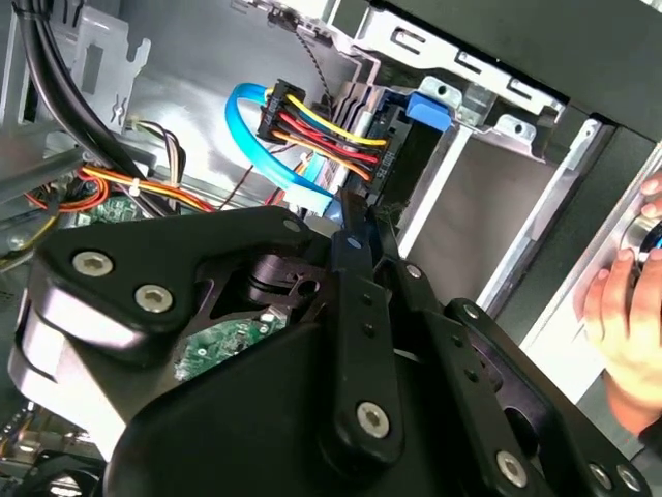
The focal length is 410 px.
Which one is deeper in the image, the surface at x=638, y=362 or the surface at x=445, y=205?
=> The surface at x=638, y=362
What's the distance to the surface at x=474, y=180 from the camera position? Give it in cm.
=> Approximately 26.6 cm
Which is the more faraway one, the surface at x=471, y=66 or the surface at x=307, y=351?
=> The surface at x=471, y=66
Is the surface at x=467, y=159 or the surface at x=322, y=407 the nearer one?
=> The surface at x=322, y=407
